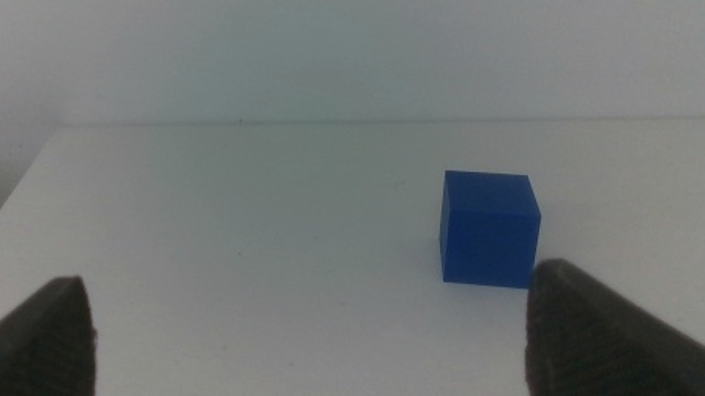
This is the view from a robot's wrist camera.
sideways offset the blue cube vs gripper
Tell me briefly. 10.9 cm right, roughly.
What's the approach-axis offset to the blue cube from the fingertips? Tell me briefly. About 26.3 cm.
